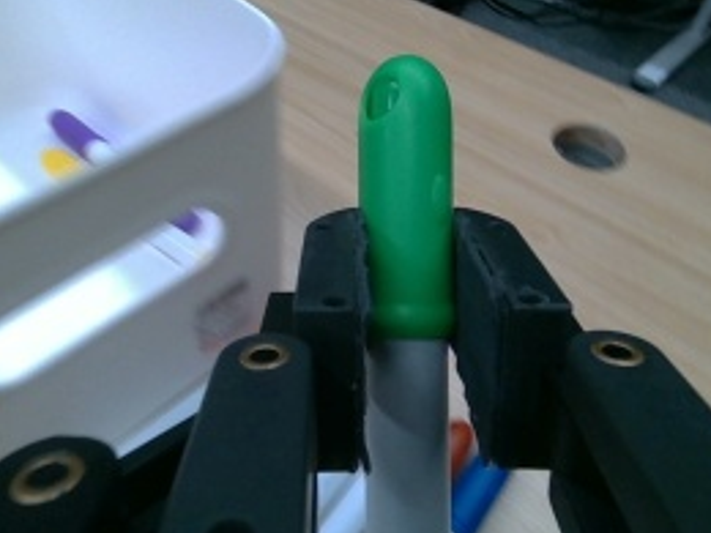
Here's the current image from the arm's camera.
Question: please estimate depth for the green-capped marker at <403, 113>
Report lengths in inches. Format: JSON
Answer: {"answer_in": 3.8}

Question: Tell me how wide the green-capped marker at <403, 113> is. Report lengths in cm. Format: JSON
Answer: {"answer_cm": 1.5}

